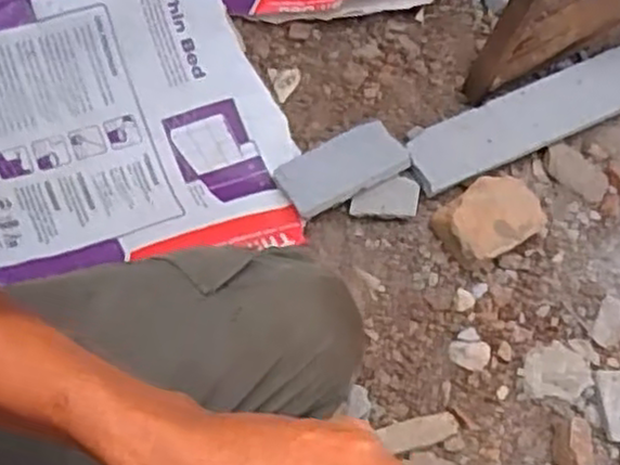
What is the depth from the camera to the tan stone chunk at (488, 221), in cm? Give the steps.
Opposite edges: (443, 244), (533, 191)
True size across the view ~ 12.0 cm
Size in pixels = sqrt((533 - 443)**2 + (244 - 191)**2) = 104 px
Focal length ~ 760 px
Distance from the camera = focal length * true size / size in pixels = 760 * 12.0 / 104 = 87.7 cm
